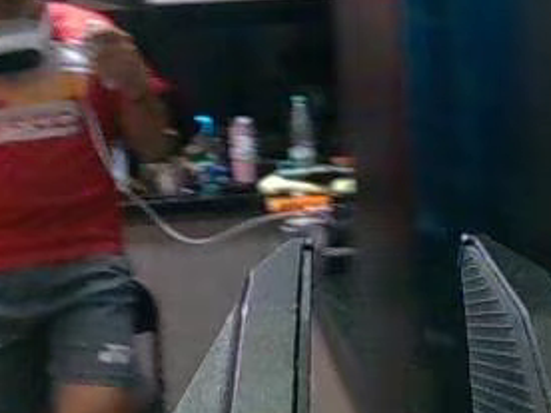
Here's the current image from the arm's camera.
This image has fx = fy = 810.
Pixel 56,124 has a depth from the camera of 1.34 metres.
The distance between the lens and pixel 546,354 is 0.08 metres.
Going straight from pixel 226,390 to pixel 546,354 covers 0.03 metres.
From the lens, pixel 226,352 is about 0.09 metres away.
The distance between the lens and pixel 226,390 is 0.08 metres.
